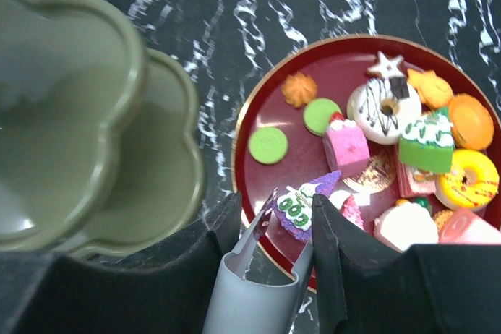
Does the green cake located at (426,142) fit in 1 inch of space side to side? Yes or no? -> No.
The green cake located at (426,142) or the yellow donut, farther from camera? Reply in plain English. -> Farther: the yellow donut
What depth does the camera see the pink cake located at (345,144) at? Reply in plain English. -> I'd estimate 12.0 inches.
